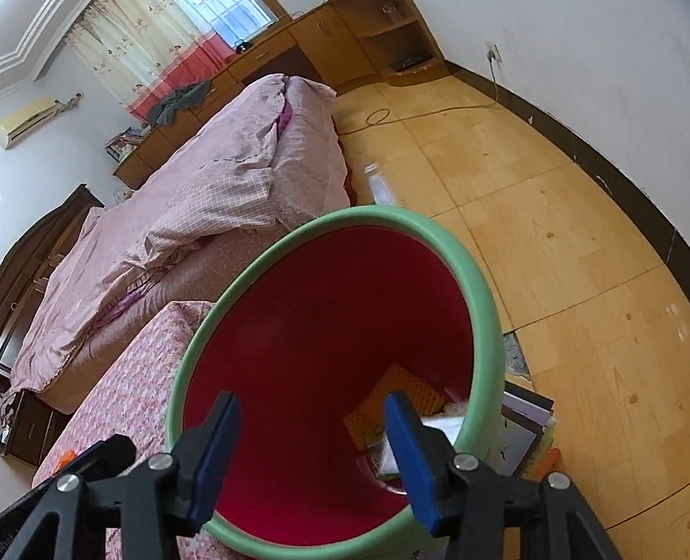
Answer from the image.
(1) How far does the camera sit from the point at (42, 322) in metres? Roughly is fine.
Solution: From the lens, the point at (42, 322) is about 1.4 m away.
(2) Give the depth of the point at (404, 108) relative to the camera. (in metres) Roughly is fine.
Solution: The point at (404, 108) sits 1.8 m from the camera.
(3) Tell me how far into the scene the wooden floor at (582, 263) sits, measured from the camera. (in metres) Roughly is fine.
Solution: The distance from the camera to the wooden floor at (582, 263) is 0.7 m.
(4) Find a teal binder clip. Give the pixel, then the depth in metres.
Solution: I can't spot any teal binder clip.
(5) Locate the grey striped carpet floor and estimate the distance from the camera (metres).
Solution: No grey striped carpet floor in view, so I can't say.
